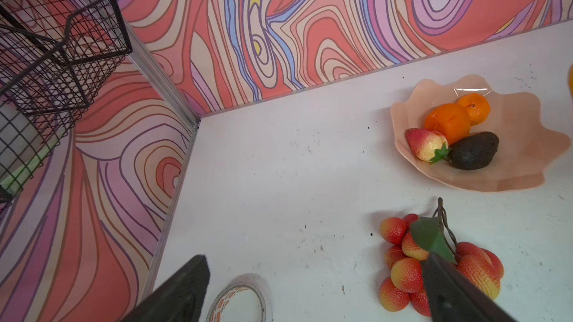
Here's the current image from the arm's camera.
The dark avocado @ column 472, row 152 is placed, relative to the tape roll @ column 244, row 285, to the right in this shot.
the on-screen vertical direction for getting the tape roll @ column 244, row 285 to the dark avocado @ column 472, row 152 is up
